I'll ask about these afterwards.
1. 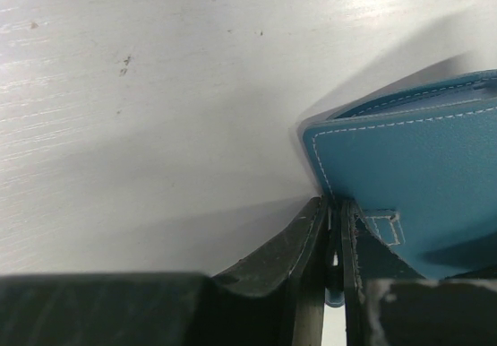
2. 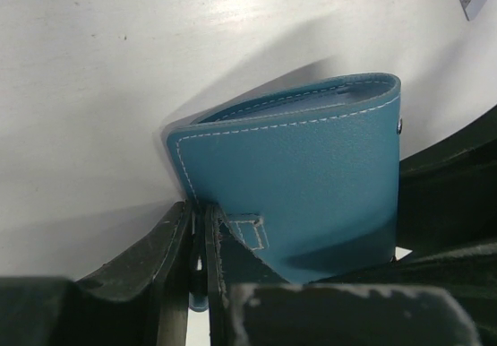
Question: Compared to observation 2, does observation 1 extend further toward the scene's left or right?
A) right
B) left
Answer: B)

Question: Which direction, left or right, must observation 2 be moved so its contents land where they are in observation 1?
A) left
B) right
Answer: B)

